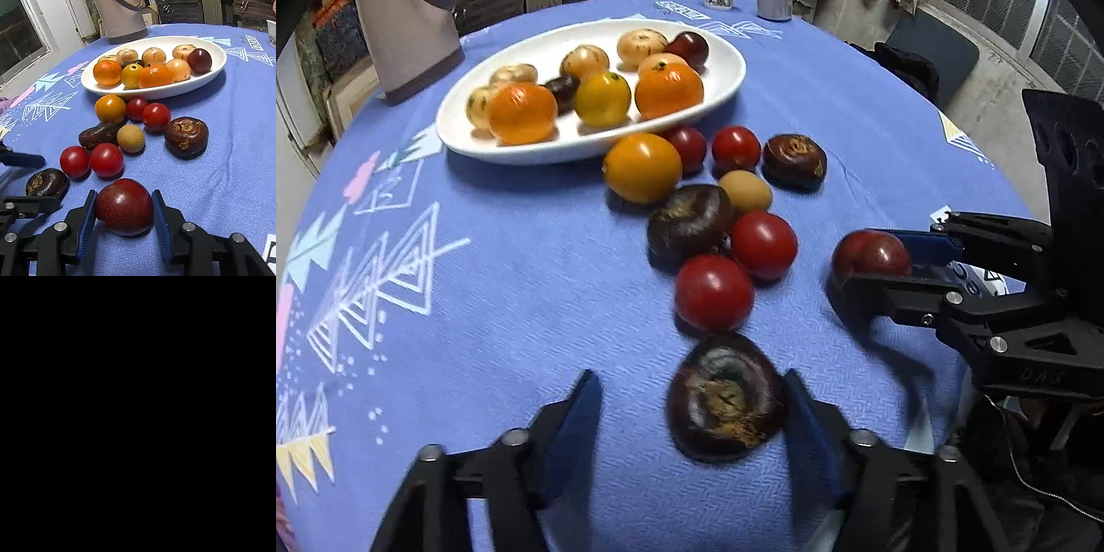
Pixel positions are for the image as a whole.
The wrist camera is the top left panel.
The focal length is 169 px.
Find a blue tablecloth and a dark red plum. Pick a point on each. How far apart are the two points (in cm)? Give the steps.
Blue tablecloth: at (250, 148), depth ≈ 13.0 cm
Dark red plum: at (124, 206), depth ≈ 9.7 cm
Gap in the image plane ≈ 12.8 cm
Depth gap = 13.0 − 9.7 = 3.3 cm
Straight-line distance = √(gap in the image plane² + depth gap²) = √(12.8² + 3.3²) = 13.2 cm
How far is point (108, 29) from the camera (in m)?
0.499
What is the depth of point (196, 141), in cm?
13.5
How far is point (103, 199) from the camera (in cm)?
10.5
